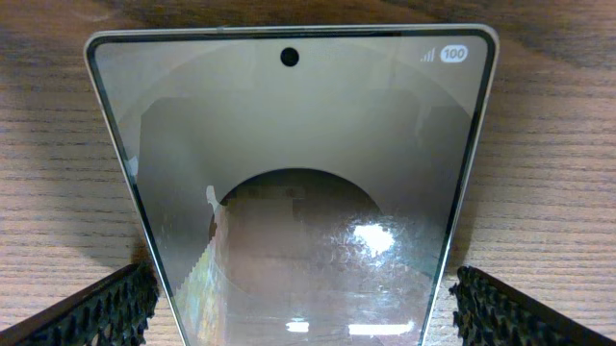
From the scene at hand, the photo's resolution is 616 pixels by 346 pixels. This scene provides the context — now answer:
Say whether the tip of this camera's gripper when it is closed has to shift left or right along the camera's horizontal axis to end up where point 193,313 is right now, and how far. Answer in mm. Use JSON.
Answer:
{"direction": "left", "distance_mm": 36}

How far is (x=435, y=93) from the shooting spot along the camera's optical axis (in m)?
0.067

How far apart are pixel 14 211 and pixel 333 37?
0.312 feet

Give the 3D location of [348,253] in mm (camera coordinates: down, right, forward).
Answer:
(22, 11, 88)

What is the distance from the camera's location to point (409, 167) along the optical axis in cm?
7.5

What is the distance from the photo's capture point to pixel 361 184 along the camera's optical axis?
0.077 metres

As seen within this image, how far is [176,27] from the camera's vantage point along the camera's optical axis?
0.063 m

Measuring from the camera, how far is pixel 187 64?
6.3cm

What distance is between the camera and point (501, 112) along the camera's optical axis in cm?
7.3

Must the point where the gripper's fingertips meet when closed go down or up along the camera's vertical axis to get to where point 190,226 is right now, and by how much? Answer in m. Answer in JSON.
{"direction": "up", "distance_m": 0.020}

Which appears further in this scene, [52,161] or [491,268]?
[491,268]

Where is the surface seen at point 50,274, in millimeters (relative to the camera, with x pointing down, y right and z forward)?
(31, -80, 95)

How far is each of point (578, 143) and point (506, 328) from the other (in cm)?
4.9

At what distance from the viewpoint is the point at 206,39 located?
6.1 cm

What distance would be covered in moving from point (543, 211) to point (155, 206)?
106 mm

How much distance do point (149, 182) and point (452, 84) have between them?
7.4 cm

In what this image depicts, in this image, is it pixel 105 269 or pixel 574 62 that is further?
pixel 105 269

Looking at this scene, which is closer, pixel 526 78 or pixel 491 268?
pixel 526 78

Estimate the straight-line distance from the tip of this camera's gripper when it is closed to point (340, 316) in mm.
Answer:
17

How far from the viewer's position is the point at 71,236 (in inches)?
3.48

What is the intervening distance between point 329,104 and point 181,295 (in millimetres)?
74

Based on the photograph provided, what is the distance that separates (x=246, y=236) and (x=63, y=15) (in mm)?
63

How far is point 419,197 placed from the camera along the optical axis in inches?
3.11

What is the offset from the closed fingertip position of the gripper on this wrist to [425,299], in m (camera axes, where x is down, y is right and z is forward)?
(0.005, 0.036, 0.001)

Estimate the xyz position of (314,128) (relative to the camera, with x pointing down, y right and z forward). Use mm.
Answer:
(-10, 1, 70)
